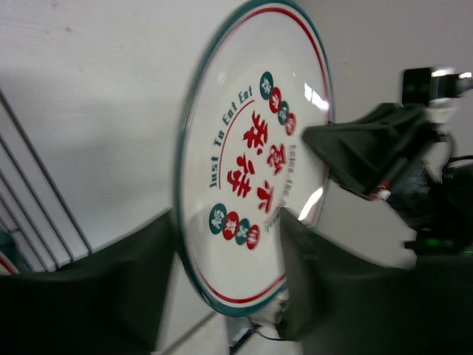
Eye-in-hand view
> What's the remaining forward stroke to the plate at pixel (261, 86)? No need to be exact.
8 centimetres
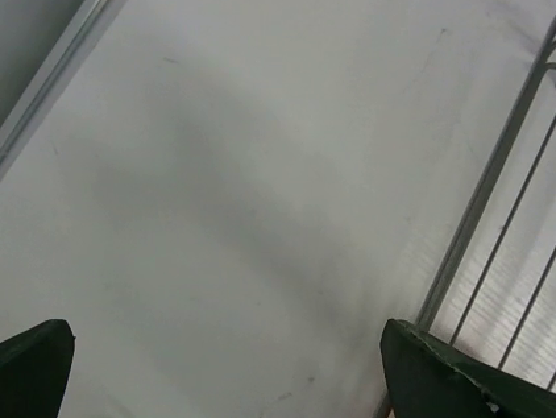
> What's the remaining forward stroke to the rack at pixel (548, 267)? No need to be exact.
11 centimetres
